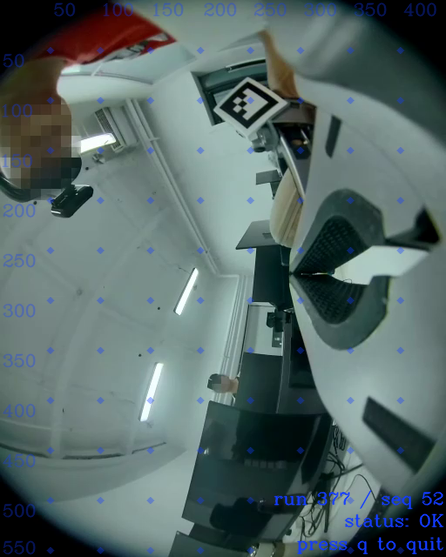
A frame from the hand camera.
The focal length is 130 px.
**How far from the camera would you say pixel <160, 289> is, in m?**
approx. 2.83 m

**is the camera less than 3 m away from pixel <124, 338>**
yes

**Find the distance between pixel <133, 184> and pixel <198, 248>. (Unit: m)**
approx. 2.25 m

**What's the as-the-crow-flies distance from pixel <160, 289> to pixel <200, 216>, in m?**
approx. 1.96 m

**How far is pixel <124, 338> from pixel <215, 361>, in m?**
approx. 2.26 m

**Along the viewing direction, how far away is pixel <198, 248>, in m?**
approx. 3.64 m

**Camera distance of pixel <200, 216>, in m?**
approx. 2.93 m

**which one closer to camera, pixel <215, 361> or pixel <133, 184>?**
pixel <133, 184>

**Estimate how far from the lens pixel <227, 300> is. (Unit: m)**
approx. 3.99 m

